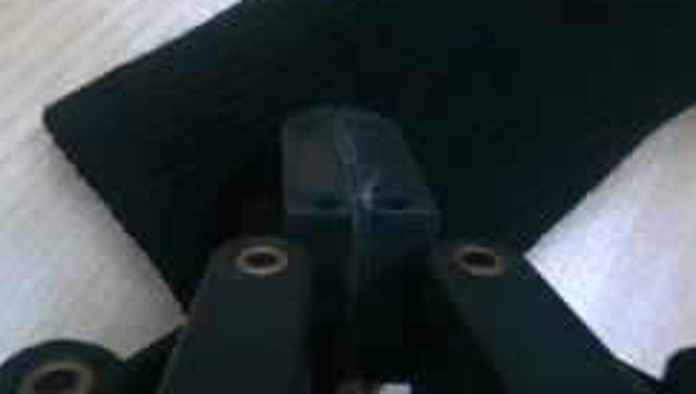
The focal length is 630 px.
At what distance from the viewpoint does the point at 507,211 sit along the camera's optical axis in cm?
10.0

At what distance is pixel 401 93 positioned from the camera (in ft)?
0.346

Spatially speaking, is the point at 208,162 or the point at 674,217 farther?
the point at 674,217

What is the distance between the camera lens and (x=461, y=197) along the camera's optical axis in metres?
0.099

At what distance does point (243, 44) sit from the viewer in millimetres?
117

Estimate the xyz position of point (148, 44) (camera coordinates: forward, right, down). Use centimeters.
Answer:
(12.1, -4.1, -3.1)

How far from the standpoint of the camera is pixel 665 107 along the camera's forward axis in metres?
0.134

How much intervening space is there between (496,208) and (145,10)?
0.081m

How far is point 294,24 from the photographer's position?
0.113 m

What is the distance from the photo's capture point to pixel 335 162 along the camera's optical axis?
0.086 metres

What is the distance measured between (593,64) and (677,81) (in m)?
0.025

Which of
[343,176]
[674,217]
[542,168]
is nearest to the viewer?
[343,176]

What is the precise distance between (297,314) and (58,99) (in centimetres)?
7.7

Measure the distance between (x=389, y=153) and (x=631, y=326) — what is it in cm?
6.0

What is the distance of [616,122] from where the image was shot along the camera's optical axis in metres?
0.129

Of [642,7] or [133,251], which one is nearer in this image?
[133,251]

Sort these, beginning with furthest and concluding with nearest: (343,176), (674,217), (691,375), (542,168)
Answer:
1. (674,217)
2. (542,168)
3. (343,176)
4. (691,375)

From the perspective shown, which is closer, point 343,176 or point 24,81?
point 343,176

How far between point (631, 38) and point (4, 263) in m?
0.129

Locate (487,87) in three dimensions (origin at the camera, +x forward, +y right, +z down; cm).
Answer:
(11.0, 2.4, -1.9)

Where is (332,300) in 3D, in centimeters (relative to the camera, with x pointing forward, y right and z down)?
(8.0, -0.2, 1.3)

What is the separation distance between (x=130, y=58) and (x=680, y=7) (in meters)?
0.114

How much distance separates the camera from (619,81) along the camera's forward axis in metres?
0.134
